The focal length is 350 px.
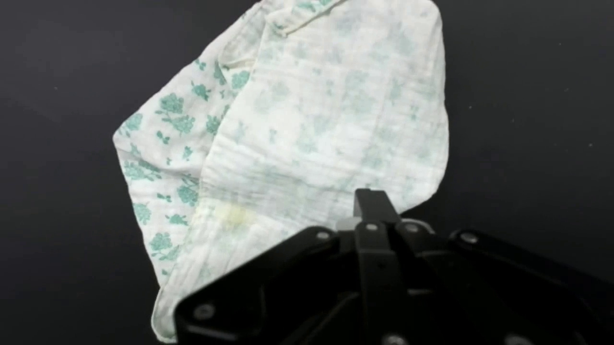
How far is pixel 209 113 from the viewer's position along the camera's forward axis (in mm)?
236

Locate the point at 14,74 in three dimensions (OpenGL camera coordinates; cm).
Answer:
(-20.8, 7.0, -24.9)

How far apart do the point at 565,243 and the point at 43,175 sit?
373 mm

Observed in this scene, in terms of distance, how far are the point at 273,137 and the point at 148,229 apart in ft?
0.381

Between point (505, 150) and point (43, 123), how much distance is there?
32.3cm

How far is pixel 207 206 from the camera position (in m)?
0.245

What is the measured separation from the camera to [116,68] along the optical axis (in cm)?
24.5

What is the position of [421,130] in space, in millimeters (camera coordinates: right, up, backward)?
(65, 25, -203)

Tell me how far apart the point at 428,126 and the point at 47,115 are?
260mm

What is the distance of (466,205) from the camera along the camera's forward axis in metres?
0.242

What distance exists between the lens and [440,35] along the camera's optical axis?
194mm

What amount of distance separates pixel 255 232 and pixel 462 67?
17.8 centimetres

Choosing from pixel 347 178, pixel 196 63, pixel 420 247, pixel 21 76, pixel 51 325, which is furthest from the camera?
pixel 51 325

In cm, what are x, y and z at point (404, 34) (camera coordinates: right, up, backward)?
(5.2, 7.6, -19.2)

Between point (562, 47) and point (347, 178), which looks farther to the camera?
point (562, 47)

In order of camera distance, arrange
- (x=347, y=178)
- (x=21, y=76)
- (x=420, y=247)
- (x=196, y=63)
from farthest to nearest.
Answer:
(x=21, y=76), (x=196, y=63), (x=347, y=178), (x=420, y=247)

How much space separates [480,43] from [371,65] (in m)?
0.086

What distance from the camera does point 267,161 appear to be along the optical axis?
214mm

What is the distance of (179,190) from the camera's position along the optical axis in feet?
0.798

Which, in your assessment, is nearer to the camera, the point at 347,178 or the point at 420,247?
the point at 420,247

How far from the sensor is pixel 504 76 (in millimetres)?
231

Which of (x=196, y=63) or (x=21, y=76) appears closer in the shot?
(x=196, y=63)

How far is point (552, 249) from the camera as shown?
24.2cm
